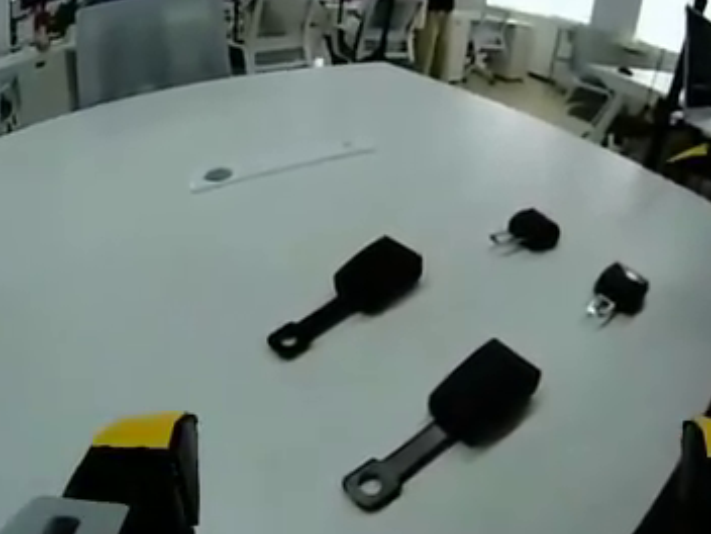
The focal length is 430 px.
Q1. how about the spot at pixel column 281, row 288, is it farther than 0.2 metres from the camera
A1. yes

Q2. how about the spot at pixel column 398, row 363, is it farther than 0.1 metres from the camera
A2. yes

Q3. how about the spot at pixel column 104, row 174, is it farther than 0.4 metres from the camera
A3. yes

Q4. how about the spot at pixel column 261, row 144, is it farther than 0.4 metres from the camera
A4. yes

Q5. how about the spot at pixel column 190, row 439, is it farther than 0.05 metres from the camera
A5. yes

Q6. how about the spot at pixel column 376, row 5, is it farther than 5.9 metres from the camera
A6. no

